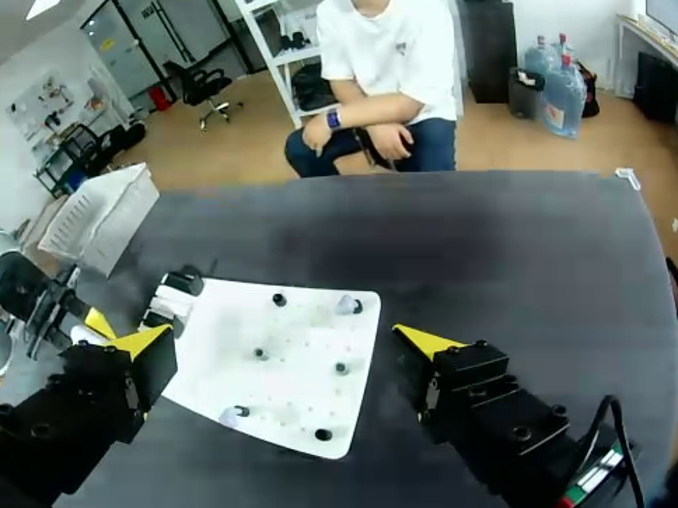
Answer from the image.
**What is the distance between the camera and point 157,121?**
3.48 m

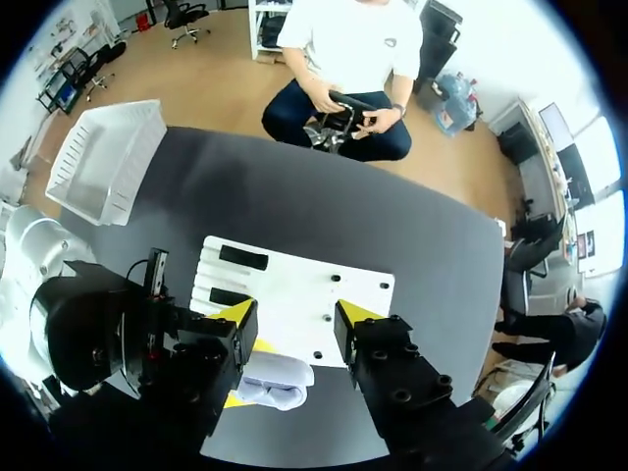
**What is the distance between the camera and point 444,96?**
1.20 m

